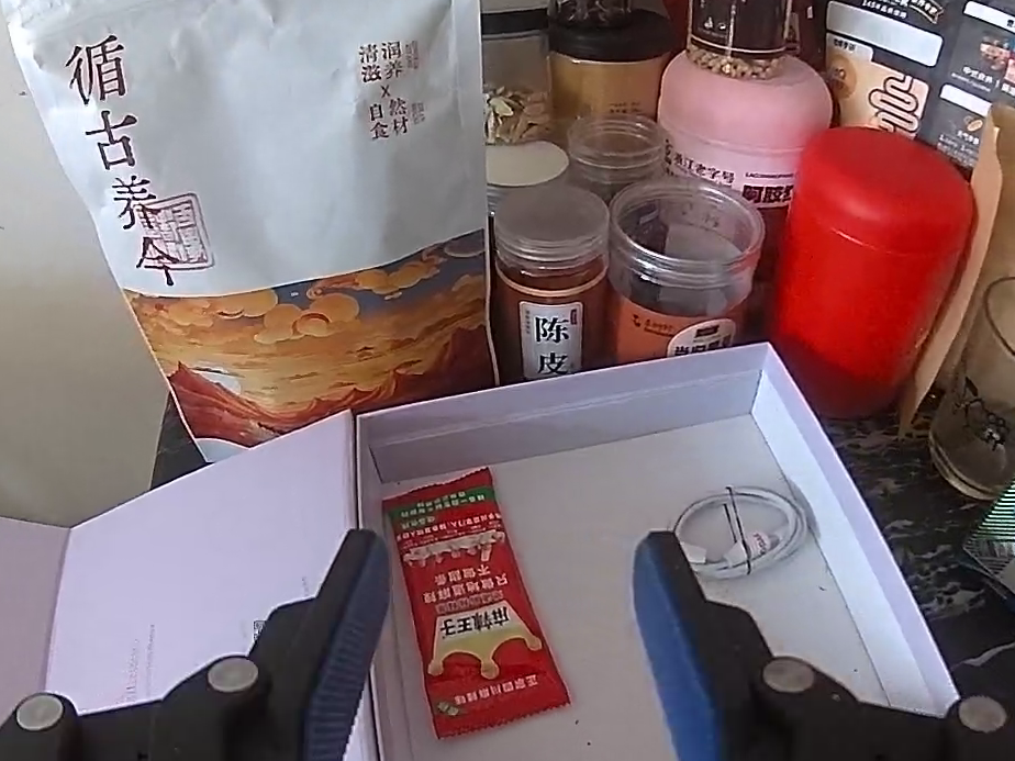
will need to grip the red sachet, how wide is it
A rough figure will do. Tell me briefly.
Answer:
The estimated width of the red sachet is 2 inches.
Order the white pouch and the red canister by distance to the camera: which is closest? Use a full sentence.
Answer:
Between the white pouch and the red canister, the one that comes first in depth is the white pouch.
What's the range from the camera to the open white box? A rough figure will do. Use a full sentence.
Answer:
The distance between the camera and the open white box comes out to 13 inches.
